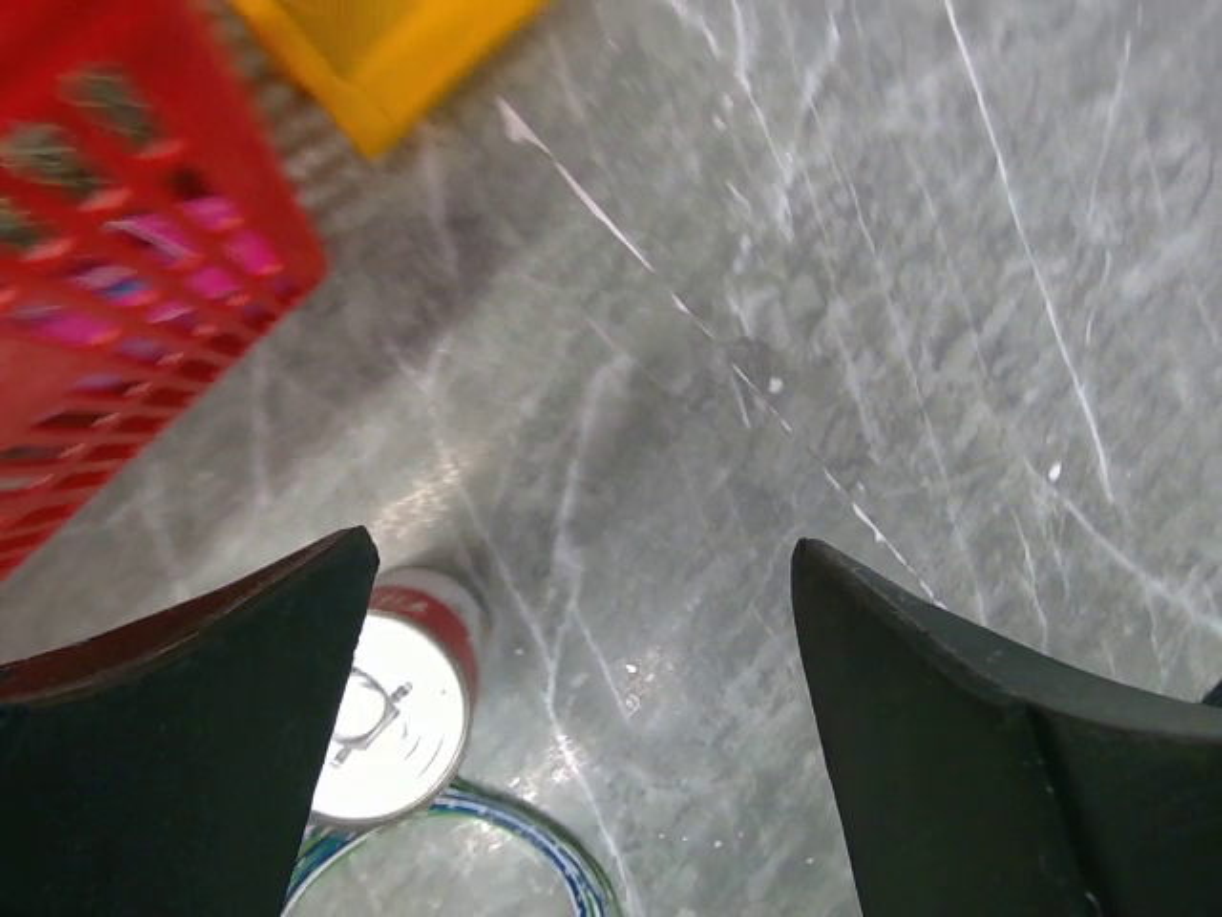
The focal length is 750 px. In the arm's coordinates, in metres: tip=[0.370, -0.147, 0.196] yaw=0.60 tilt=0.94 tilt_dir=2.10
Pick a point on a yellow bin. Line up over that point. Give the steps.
Yellow bin: at (375, 58)
Where the gripper would land: (558, 525)
Gap right in the picture ≈ -0.073 m
Gap up in the picture ≈ 0.176 m
Picture right, in the arm's axes = (cos(yaw), sin(yaw)) = (cos(0.60), sin(0.60)) = (0.825, 0.565)
Picture up, in the arm's axes = (-sin(yaw), cos(yaw)) = (-0.565, 0.825)
Move = gap right × picture right + gap up × picture up = -0.073 × (0.825, 0.565) + 0.176 × (-0.565, 0.825) = (-0.160, 0.104) m
Target = tip + move = (0.370, -0.147) + (-0.160, 0.104) = (0.210, -0.043) m
Distance to move = √((-0.160)² + 0.104²) = 0.191 m
Lined up already (within 0.02 m)? 0.191 ≥ 0.02, so no
